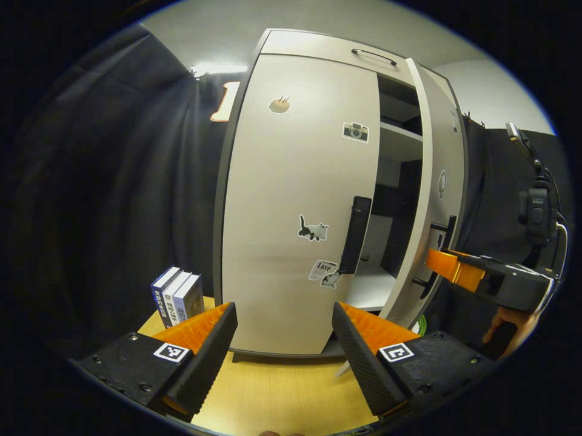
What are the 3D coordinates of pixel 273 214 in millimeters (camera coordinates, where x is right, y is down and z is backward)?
(-29, -6, -309)

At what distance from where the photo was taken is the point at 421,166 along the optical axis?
1.502 ft

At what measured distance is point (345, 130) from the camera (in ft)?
0.95

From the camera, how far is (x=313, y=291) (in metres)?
0.35

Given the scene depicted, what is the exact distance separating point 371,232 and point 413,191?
0.22 meters

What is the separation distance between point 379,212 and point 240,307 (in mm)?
534

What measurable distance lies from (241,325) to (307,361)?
0.34 meters

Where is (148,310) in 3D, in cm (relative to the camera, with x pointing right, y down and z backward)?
(-65.8, 49.0, -61.7)

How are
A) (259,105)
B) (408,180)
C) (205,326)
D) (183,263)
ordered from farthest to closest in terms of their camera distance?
(183,263), (408,180), (259,105), (205,326)

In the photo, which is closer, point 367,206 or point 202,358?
point 202,358

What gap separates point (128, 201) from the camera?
0.53 m

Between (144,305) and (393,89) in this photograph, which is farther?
(144,305)

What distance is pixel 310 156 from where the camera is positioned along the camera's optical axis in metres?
0.29

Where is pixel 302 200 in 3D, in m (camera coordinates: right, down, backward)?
(0.018, -0.032, -0.307)

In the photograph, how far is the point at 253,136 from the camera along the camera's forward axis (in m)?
0.28

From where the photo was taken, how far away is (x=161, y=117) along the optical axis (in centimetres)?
58.7

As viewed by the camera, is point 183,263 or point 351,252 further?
point 183,263

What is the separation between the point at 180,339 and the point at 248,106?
0.35m

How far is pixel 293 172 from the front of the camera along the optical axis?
0.30 metres

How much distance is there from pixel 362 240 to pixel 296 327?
0.28 m

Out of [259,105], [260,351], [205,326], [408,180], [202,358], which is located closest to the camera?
[202,358]

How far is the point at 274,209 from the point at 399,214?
476 mm

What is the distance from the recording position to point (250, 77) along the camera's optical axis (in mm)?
263
